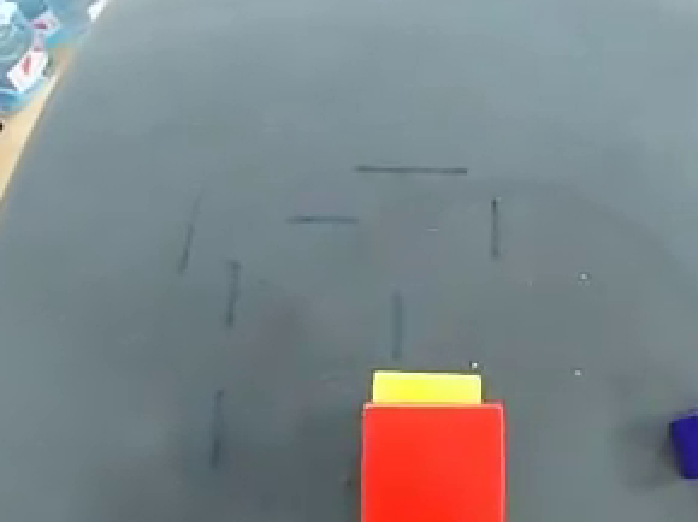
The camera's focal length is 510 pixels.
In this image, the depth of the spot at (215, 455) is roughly 22.0 centimetres.
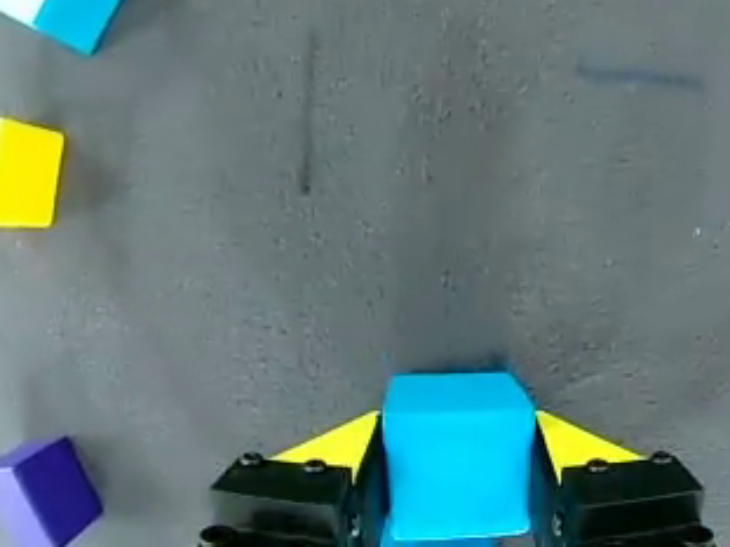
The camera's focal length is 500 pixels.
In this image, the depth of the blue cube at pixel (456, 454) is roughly 8.9 centimetres.
